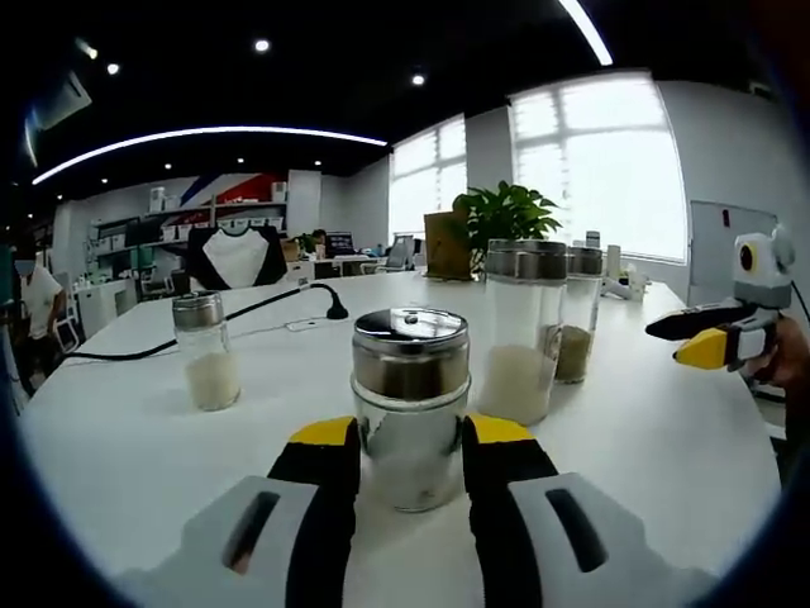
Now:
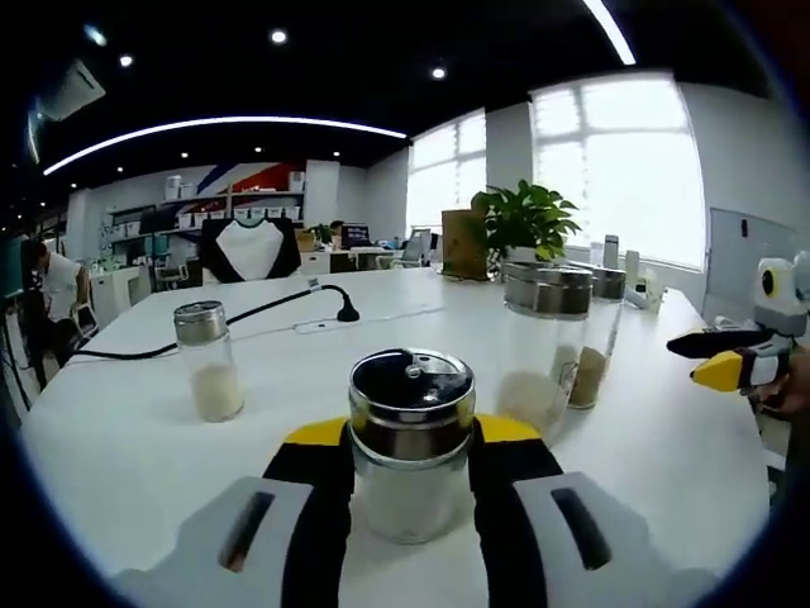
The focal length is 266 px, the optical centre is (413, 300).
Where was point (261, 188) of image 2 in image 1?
[244, 199]
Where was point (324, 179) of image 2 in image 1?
[306, 188]
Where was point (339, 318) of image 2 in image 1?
[329, 316]
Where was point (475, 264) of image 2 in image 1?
[458, 264]
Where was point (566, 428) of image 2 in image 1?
[554, 404]
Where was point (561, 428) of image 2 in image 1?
[550, 401]
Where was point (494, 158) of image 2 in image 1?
[474, 163]
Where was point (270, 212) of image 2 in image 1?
[253, 222]
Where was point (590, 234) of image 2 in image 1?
[571, 233]
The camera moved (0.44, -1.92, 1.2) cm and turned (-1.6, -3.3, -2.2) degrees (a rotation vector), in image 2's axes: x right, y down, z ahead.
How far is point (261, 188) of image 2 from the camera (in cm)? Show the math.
In image 1: (244, 199)
Lens distortion: too large to triangulate
Depth by eye ≈ 409.0 cm
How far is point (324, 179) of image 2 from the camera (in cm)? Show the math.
In image 1: (306, 188)
Lens distortion: too large to triangulate
Depth by eye ≈ 465.5 cm
